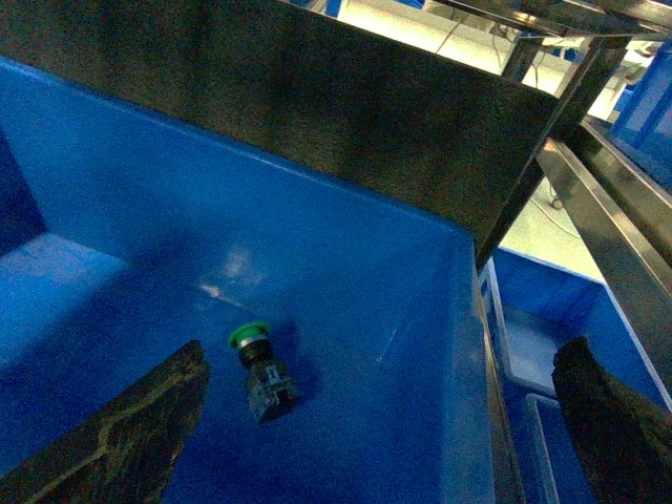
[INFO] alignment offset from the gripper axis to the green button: Left: 0.081 m; down: 0.187 m.
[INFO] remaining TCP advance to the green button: 0.180 m.
